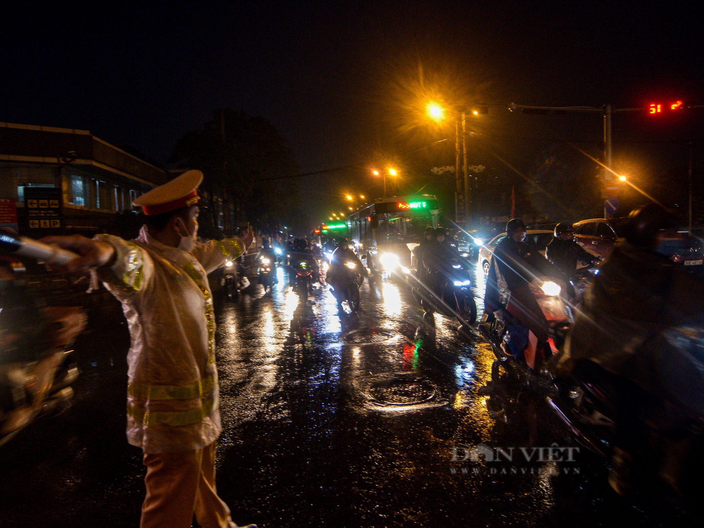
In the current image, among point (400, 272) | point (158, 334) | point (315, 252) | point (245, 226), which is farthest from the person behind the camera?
point (400, 272)

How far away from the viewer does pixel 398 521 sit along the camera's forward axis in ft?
9.39

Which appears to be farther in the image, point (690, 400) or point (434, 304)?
point (434, 304)

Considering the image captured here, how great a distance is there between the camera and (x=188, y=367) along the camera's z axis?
219 centimetres

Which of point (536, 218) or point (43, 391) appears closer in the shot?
point (43, 391)

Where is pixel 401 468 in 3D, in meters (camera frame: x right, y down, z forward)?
(0.37, 1.54, 3.52)

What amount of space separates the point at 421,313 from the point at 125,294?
28.6 feet

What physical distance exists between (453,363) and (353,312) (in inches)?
157

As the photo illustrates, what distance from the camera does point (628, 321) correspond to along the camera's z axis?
9.75 ft

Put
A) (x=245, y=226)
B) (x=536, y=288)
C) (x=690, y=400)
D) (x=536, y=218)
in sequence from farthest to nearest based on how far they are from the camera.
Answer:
(x=536, y=218)
(x=536, y=288)
(x=245, y=226)
(x=690, y=400)

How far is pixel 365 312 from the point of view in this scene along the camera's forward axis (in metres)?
10.6

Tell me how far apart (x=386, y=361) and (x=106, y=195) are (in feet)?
93.8

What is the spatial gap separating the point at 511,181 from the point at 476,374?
50025mm

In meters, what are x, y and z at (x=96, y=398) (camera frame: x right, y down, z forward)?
(-2.96, 1.56, 5.31)

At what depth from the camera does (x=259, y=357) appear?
690cm

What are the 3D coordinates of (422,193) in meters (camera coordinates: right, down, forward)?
(3.21, -3.18, 21.23)

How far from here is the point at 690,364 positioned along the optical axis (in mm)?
2708

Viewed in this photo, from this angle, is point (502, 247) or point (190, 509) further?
point (502, 247)

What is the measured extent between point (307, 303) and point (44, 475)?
896 centimetres

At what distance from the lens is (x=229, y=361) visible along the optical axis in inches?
264

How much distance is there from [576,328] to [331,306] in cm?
879

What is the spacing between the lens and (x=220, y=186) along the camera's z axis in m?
33.7

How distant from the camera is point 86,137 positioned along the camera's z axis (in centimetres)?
2487
